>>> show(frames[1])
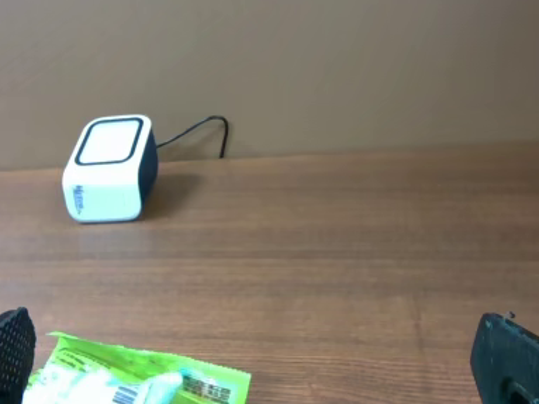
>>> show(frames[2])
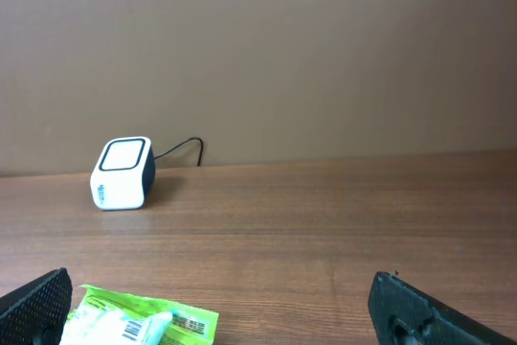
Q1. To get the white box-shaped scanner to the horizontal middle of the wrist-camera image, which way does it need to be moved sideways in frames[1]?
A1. right

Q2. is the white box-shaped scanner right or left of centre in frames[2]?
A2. left

